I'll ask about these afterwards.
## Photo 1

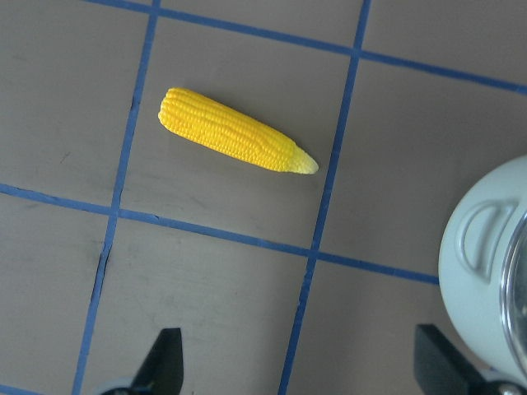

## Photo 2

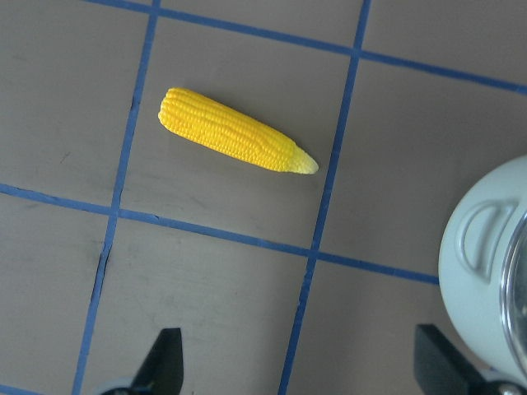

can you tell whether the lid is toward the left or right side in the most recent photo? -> Right
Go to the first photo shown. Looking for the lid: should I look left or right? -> Right
